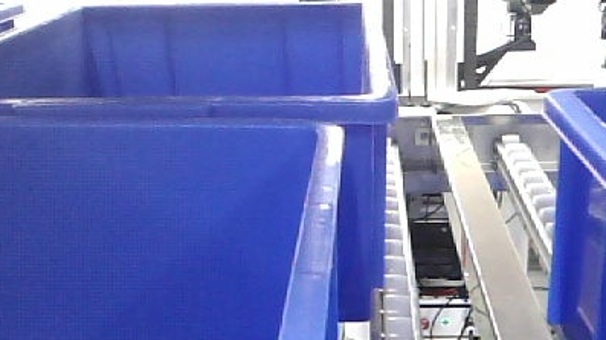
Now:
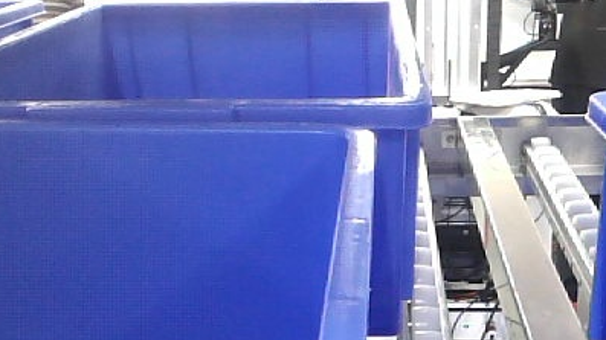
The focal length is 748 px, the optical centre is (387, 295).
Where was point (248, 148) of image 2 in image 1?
[224, 143]
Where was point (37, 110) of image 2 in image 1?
[22, 107]
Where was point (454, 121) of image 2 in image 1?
[427, 119]
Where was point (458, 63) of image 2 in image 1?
[435, 63]
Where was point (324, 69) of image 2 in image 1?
[300, 68]
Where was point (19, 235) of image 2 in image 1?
[5, 227]
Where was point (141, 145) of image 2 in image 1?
[122, 140]
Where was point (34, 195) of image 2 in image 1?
[20, 189]
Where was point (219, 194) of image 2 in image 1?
[197, 187]
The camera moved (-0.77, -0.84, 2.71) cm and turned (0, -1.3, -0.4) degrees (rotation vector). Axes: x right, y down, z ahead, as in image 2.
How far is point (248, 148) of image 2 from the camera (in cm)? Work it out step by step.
Same point in image 1: (224, 143)
Lens distortion: small
Corrected for the turn = (224, 143) rotated by (0, 1.3, 0.4) degrees = (243, 143)
Shift in x = 243 − 248 = -5 px, too small to triangulate
Depth ≈ 42.7 cm
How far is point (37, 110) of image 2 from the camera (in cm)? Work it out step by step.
Same point in image 1: (22, 107)
Lens distortion: small
Corrected for the turn = (22, 107) rotated by (0, 1.3, 0.4) degrees = (44, 107)
Shift in x = 44 − 37 = 7 px, too small to triangulate
Depth ≈ 43.3 cm
